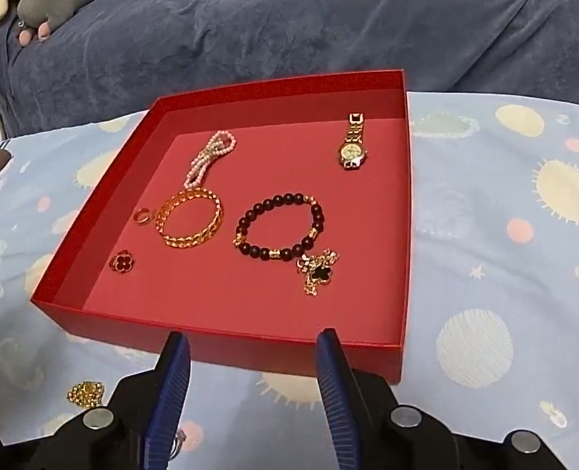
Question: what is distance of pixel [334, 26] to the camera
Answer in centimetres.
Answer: 71.7 centimetres

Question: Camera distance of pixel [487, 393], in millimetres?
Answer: 193 millimetres

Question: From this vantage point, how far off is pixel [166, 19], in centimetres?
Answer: 80.4 centimetres

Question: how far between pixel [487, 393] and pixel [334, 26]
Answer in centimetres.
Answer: 71.4 centimetres

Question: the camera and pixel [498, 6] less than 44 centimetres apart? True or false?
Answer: false

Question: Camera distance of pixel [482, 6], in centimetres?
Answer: 61.0 centimetres

